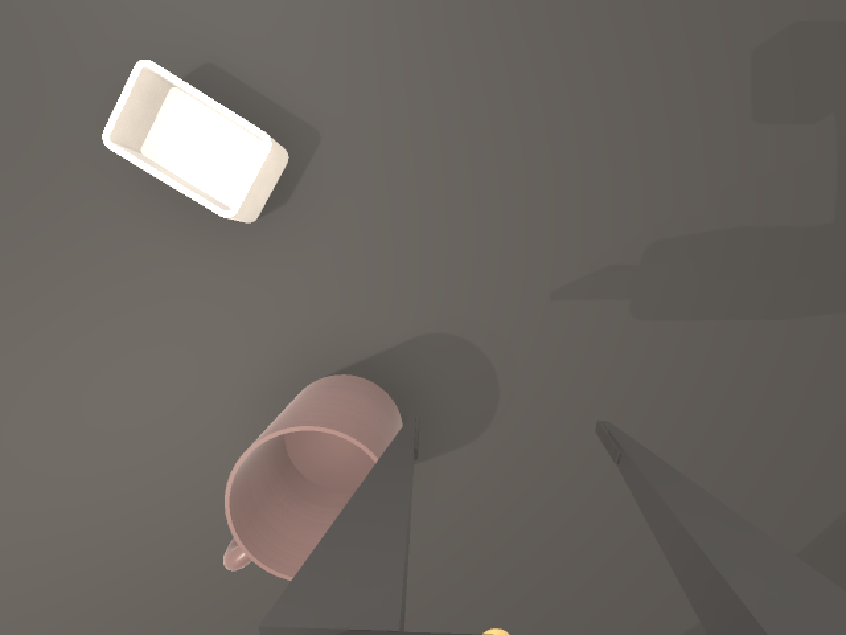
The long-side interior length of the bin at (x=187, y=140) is 7.0 centimetres.
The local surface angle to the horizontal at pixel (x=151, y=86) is 90 deg.
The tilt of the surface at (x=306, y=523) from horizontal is 90 deg.
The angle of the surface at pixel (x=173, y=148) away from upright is 90 deg.
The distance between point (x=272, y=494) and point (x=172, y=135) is 21.0 centimetres.
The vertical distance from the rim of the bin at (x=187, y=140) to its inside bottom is 2.3 centimetres.
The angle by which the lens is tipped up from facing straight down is 8 deg.
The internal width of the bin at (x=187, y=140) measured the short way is 4.3 centimetres.
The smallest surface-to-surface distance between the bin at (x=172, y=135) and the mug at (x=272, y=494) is 10.4 centimetres.
